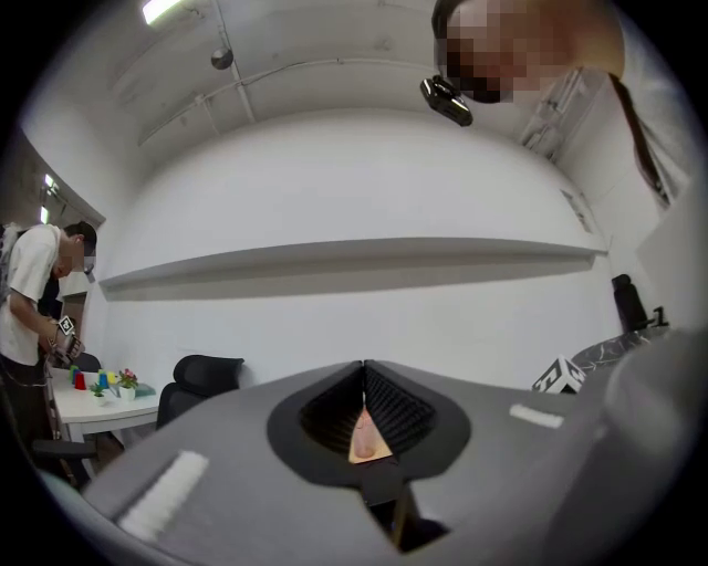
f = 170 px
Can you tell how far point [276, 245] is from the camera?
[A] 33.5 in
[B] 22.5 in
B
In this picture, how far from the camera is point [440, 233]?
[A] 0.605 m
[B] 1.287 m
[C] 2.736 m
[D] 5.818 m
A
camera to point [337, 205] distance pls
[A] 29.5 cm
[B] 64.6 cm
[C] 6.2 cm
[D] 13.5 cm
B
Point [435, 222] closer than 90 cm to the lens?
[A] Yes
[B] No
A
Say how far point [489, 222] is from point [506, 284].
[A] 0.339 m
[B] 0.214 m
A
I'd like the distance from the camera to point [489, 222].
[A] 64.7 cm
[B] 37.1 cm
A
